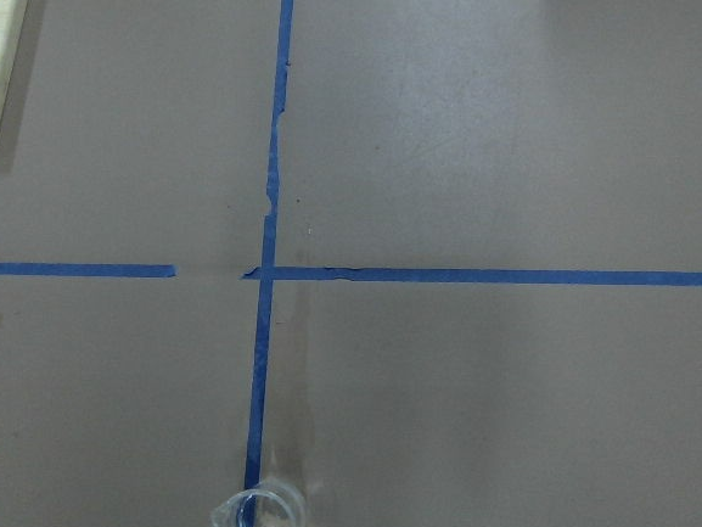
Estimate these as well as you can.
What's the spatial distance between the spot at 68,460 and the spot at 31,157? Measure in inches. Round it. 10 inches
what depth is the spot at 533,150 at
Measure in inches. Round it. 17 inches
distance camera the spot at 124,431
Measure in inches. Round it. 16 inches
